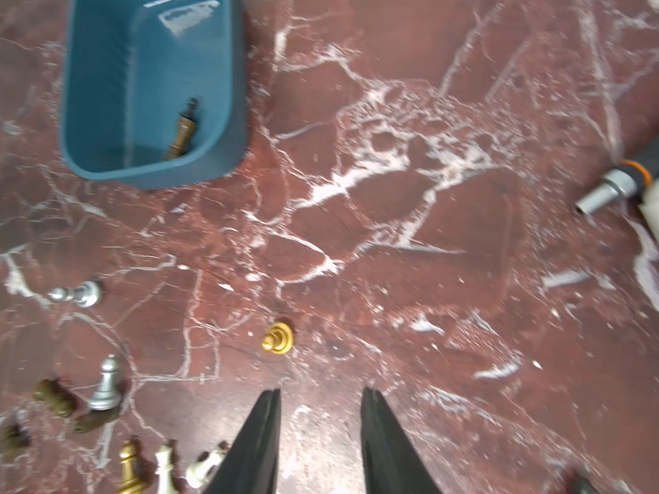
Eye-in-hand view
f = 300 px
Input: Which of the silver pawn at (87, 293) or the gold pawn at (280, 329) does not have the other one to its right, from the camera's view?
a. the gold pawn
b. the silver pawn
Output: a. the gold pawn
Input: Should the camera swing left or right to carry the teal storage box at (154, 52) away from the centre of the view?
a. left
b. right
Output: b. right
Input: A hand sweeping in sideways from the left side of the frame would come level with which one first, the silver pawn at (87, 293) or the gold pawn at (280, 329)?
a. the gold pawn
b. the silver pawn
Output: b. the silver pawn
